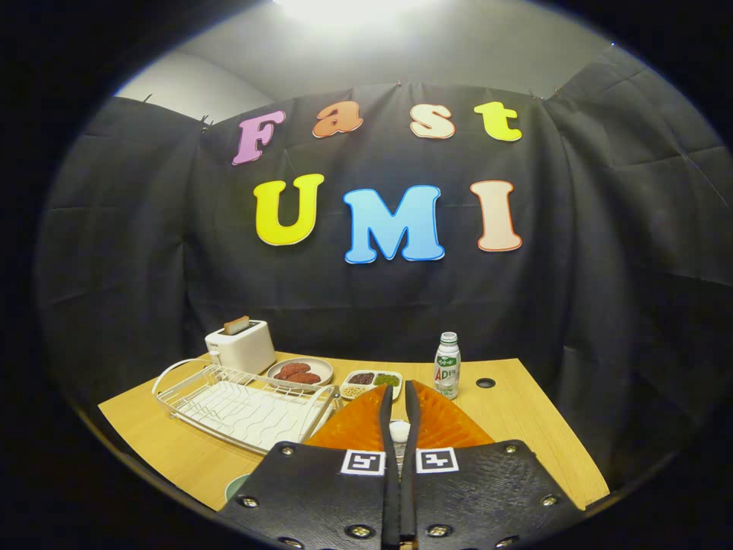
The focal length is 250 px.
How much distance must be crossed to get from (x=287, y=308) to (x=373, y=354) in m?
0.377

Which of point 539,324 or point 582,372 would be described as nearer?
point 582,372

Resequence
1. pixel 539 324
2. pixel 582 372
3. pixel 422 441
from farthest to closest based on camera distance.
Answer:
pixel 539 324
pixel 582 372
pixel 422 441

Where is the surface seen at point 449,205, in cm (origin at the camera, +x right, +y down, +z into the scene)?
(27.5, -27.5, 79.2)

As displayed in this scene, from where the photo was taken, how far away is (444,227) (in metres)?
0.800

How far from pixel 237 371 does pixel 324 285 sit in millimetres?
452

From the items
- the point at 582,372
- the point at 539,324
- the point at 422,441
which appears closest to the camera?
the point at 422,441

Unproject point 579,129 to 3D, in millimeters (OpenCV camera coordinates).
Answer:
(788, -688, 529)

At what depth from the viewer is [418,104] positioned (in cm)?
78.2

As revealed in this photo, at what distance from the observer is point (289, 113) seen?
860mm

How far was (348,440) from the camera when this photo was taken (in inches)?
3.04

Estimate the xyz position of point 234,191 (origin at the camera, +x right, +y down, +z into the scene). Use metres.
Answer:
(-0.573, -0.404, 0.901)

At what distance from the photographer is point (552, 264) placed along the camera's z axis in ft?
2.346

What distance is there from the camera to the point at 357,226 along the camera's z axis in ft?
2.775

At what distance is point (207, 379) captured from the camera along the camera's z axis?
55.6cm

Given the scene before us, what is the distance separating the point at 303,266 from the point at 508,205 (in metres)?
0.776

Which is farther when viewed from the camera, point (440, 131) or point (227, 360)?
point (440, 131)

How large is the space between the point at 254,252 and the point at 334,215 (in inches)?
13.83

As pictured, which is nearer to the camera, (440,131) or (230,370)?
(230,370)

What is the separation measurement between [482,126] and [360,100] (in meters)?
0.520

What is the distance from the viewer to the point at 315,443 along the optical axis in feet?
0.245

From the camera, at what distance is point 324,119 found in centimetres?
84.3

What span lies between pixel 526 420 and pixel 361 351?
24.70 inches
